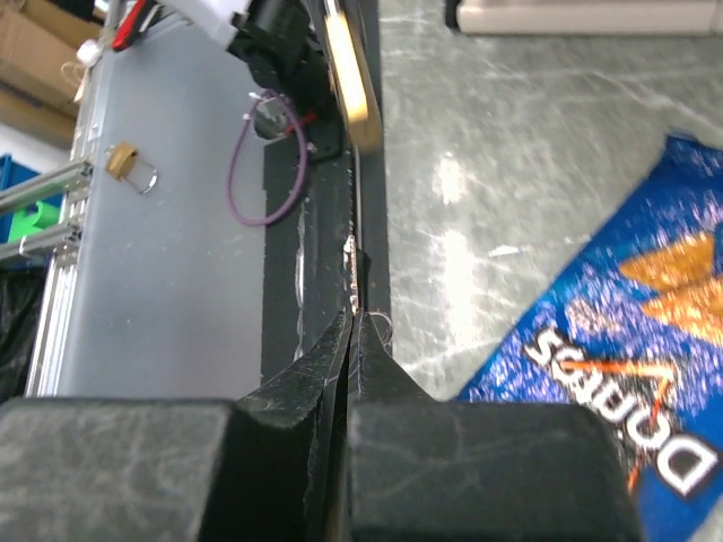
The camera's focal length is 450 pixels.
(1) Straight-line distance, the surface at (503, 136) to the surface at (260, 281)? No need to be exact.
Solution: 31cm.
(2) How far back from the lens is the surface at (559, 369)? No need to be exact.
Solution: 33cm.
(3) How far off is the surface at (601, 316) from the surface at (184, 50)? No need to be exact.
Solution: 74cm.
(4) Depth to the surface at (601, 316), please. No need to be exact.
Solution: 33cm.
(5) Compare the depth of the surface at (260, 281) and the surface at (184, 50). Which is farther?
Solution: The surface at (184, 50).
